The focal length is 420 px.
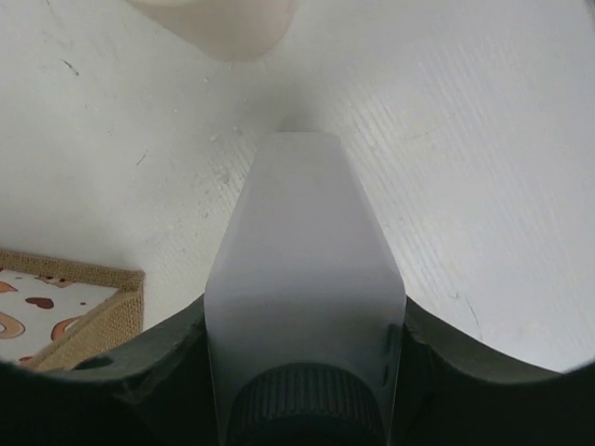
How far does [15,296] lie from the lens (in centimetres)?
25.0

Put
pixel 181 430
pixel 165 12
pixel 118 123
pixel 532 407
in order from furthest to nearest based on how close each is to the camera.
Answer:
pixel 118 123, pixel 165 12, pixel 181 430, pixel 532 407

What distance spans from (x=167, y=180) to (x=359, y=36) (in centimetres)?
15.2

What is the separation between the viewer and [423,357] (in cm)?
7.9

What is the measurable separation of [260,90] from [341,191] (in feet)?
0.48

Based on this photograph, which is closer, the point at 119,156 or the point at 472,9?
the point at 472,9

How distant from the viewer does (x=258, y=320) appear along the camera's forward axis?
0.09 m

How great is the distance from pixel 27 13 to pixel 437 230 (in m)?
0.29

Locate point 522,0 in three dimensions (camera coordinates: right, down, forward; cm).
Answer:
(13.3, -13.1, 24.4)

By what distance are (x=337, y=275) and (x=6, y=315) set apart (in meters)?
0.22

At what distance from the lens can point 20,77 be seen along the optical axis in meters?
0.27

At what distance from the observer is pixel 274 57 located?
0.26 meters

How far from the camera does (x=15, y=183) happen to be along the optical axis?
0.934 ft

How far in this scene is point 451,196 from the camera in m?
0.27

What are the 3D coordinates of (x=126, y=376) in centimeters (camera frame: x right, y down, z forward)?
(-2.5, 2.2, 6.1)

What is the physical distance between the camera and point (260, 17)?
18.6 centimetres

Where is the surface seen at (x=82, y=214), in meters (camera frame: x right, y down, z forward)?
(-0.146, -0.006, 0.288)

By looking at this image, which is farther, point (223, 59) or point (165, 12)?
point (223, 59)

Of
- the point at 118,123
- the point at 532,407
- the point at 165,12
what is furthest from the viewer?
the point at 118,123

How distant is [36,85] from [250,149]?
0.14 meters

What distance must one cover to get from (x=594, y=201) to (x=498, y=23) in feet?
0.43

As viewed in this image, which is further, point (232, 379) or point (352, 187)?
point (352, 187)

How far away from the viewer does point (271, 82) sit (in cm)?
26.2
